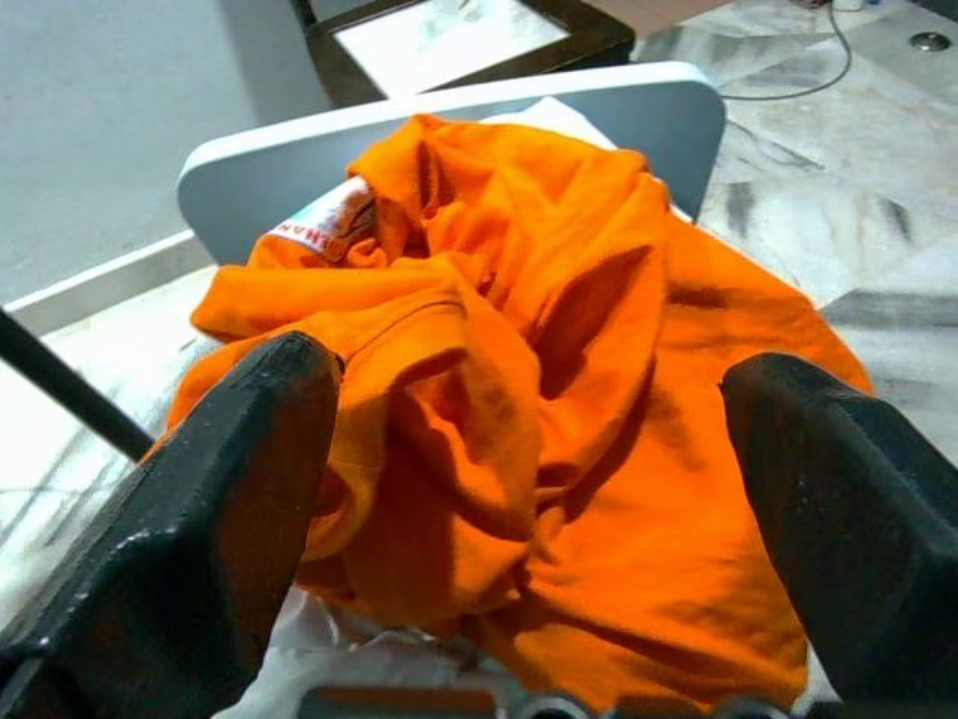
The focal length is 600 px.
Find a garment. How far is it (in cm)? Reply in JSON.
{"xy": [523, 373], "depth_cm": 21.4}
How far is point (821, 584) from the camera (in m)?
0.077
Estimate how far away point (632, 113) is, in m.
0.402
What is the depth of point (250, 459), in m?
0.066
